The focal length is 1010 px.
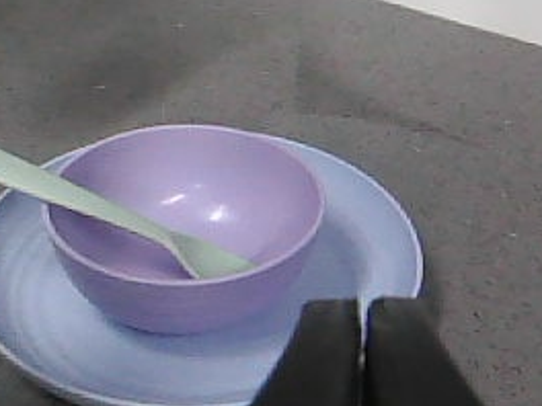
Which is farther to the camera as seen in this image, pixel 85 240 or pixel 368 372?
pixel 85 240

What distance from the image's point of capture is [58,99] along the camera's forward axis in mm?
703

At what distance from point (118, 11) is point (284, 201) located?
1.132ft

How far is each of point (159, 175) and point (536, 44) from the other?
39.5cm

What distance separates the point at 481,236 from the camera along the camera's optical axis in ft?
1.94

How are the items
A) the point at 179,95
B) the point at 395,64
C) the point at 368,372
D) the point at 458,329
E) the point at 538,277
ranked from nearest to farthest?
the point at 368,372
the point at 458,329
the point at 538,277
the point at 179,95
the point at 395,64

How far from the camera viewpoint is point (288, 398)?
93 mm

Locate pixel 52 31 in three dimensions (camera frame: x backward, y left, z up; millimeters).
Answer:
(-787, 166, 132)

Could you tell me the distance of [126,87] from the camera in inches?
28.39

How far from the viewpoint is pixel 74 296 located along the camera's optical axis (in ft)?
1.72

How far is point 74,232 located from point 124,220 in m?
0.02

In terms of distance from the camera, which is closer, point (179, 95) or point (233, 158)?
point (233, 158)

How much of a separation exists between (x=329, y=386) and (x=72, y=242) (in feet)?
1.37

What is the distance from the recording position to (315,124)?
69.1 cm

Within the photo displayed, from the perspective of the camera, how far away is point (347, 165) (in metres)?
0.59

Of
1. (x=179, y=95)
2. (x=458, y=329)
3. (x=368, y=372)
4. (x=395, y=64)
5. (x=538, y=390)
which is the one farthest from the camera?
(x=395, y=64)

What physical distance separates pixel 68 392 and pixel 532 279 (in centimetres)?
26.0

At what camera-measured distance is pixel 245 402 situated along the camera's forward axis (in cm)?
43.5

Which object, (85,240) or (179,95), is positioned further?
(179,95)

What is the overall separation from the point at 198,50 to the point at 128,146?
0.785ft

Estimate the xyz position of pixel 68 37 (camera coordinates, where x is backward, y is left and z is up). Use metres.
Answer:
(-0.782, 0.153, 0.126)

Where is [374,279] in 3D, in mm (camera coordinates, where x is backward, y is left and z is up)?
(-535, -55, -41)

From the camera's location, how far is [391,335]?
10.5cm
